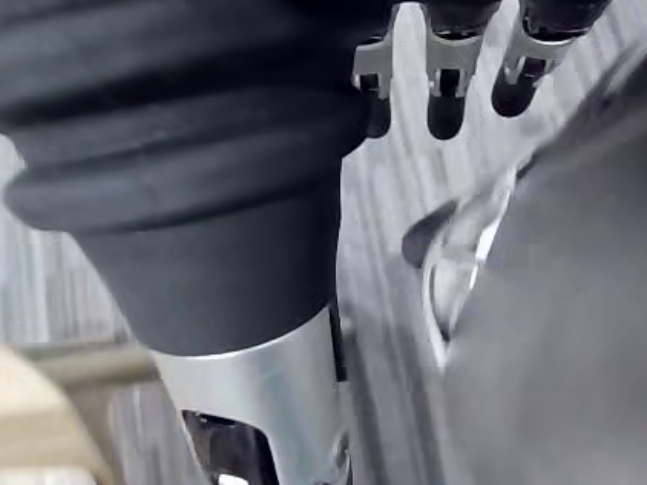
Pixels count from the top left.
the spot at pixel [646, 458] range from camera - 0.166 m
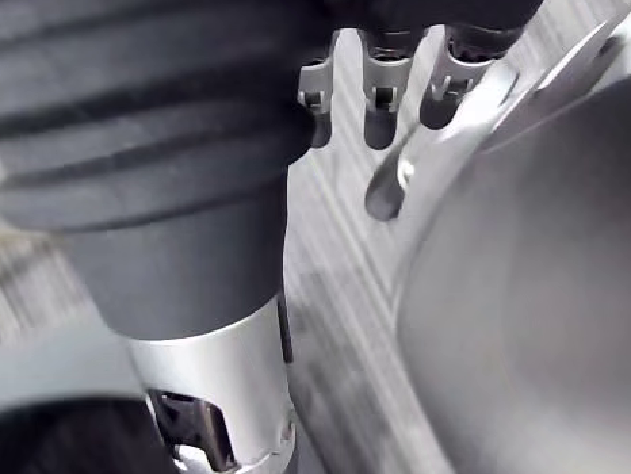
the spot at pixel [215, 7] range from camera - 0.045 m
